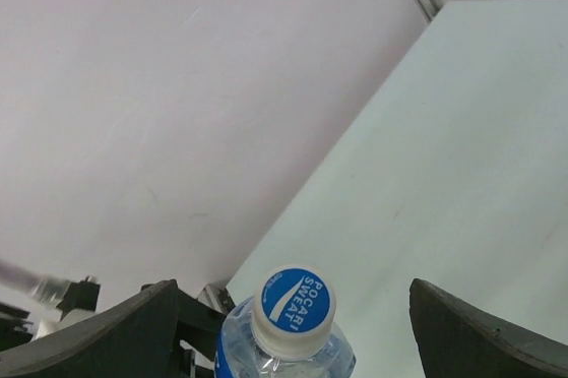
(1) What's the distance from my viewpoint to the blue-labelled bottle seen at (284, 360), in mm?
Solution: around 179 millimetres
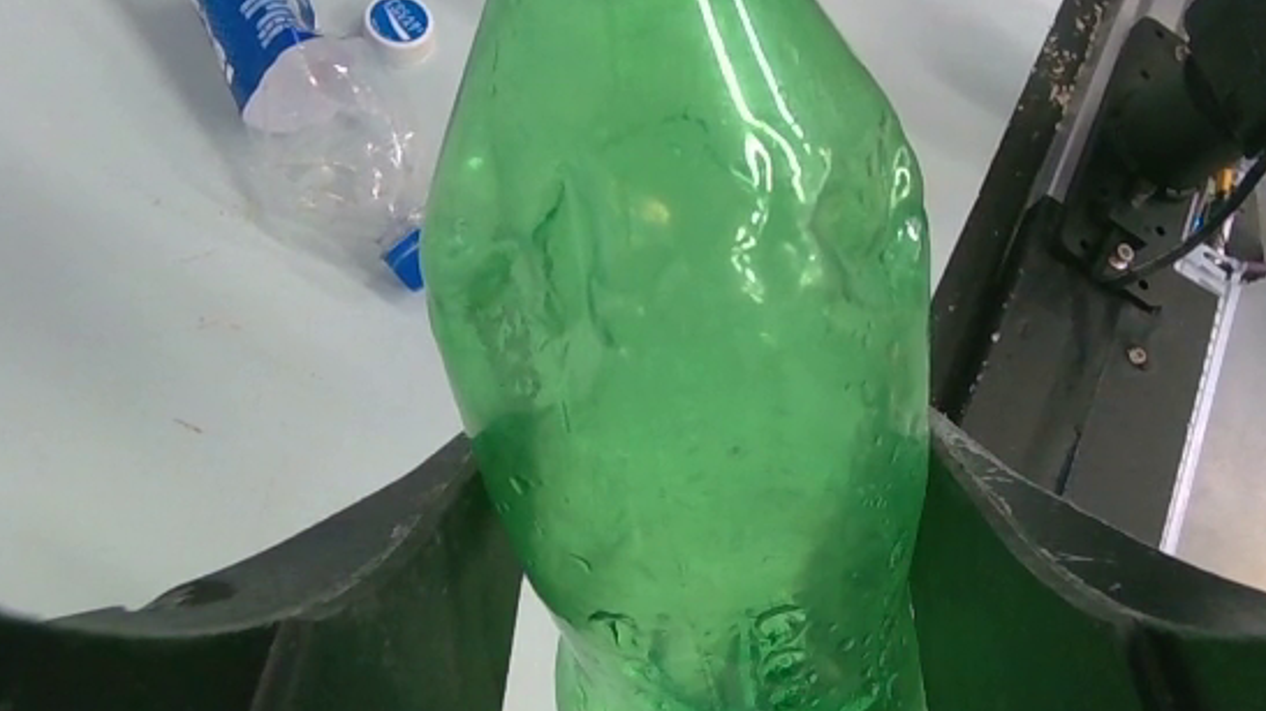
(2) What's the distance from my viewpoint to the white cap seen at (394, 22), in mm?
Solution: around 398 millimetres
